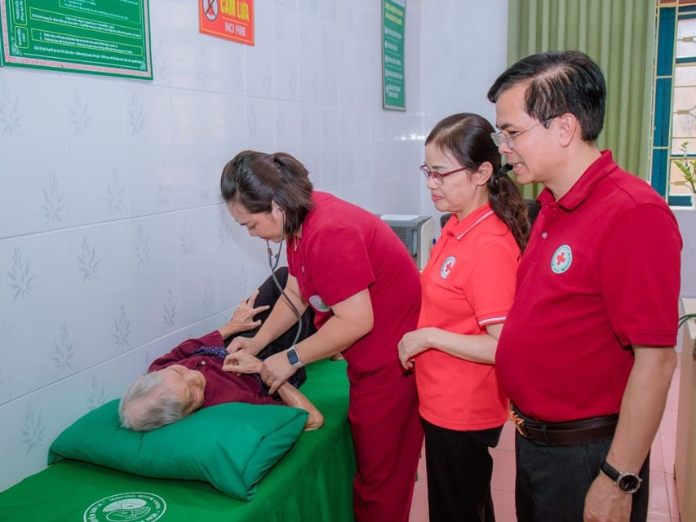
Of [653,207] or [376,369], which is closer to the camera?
[653,207]

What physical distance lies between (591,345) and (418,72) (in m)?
3.67

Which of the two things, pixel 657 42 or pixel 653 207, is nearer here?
pixel 653 207

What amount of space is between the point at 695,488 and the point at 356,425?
1.28 meters

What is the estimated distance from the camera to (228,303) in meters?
2.50

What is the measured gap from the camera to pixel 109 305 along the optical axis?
1.91 metres

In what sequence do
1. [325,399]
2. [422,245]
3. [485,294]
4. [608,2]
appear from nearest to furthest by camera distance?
[485,294] → [325,399] → [422,245] → [608,2]

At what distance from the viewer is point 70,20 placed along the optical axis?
170 cm

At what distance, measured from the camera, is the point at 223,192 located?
1790 millimetres

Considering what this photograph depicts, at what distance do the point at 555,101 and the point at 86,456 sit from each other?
1.47 meters

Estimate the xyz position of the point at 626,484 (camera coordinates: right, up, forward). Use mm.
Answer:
(486, -390, 1106)

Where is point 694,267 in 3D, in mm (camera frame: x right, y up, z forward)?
(2244, -40, 4102)

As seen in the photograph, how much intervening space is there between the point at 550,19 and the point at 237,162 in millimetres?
3157

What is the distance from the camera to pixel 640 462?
3.58 feet

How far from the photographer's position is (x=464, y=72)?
14.5ft

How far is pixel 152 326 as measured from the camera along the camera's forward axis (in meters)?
2.10

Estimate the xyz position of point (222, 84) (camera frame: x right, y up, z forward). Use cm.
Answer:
(-47, 67, 237)

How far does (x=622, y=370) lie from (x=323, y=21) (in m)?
2.44

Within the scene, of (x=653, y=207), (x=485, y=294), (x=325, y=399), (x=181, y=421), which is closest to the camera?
(x=653, y=207)

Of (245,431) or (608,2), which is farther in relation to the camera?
(608,2)

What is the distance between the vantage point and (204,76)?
2.27 m

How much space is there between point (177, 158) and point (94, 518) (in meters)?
1.18

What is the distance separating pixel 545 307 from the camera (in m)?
1.18
